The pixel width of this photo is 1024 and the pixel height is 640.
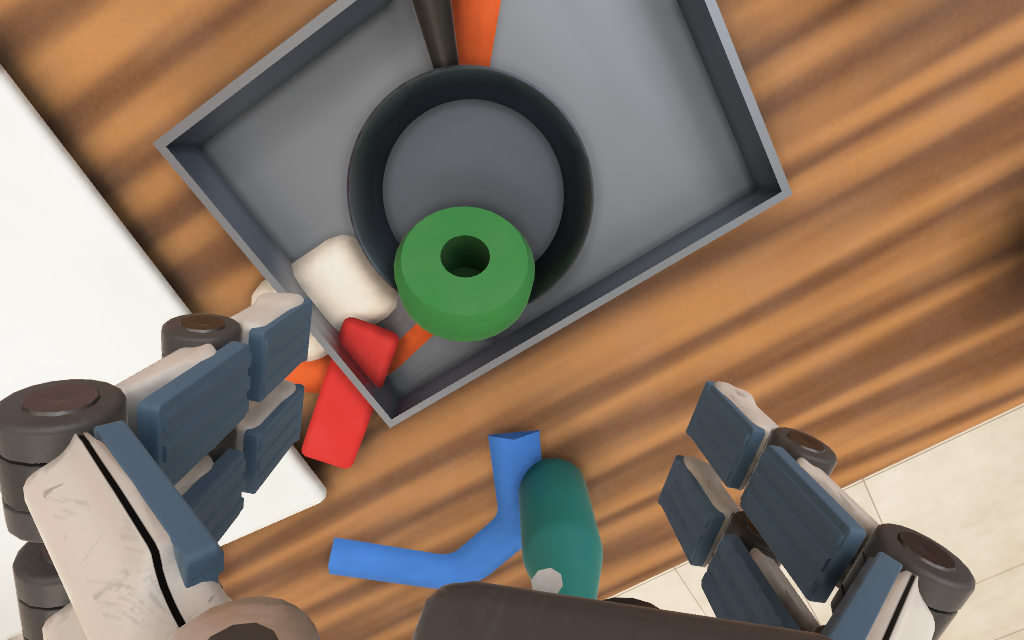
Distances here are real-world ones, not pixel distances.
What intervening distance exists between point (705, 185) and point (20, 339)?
46.6 centimetres

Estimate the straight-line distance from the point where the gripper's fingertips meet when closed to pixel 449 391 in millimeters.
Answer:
177

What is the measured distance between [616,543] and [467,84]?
382 millimetres

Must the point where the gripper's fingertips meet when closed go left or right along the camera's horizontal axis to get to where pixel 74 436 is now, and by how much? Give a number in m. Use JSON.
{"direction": "left", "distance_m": 0.059}

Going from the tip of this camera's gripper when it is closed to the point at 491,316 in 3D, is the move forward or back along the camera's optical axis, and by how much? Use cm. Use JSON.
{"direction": "forward", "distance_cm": 10.7}

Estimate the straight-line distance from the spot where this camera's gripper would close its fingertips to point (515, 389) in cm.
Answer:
21.3

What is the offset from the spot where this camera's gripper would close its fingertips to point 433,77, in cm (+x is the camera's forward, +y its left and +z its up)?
(10.4, 3.9, 15.9)

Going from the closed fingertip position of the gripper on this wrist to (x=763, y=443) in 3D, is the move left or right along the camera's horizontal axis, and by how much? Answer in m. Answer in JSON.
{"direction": "right", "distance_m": 0.069}

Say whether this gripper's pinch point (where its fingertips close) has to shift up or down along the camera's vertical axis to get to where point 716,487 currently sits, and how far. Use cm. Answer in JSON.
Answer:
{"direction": "down", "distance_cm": 2.2}

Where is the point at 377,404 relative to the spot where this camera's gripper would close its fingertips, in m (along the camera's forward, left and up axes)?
(0.173, 0.089, -0.030)

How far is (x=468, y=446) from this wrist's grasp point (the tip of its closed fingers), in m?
0.241

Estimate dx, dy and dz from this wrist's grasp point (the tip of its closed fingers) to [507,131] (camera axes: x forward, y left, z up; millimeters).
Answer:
(140, -1, 144)

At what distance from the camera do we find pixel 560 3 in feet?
0.885

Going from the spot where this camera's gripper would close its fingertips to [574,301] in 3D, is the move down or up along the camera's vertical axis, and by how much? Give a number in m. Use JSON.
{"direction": "up", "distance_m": 0.041}

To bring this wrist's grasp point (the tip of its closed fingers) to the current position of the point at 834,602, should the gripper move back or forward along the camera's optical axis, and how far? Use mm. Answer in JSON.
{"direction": "back", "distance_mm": 54}

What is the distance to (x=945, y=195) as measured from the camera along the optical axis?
31.8 centimetres

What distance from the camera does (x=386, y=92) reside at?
28.3cm

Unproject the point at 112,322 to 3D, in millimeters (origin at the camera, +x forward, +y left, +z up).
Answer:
(308, 264, -2)

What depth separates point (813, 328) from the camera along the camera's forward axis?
348 millimetres

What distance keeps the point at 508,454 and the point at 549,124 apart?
0.243m
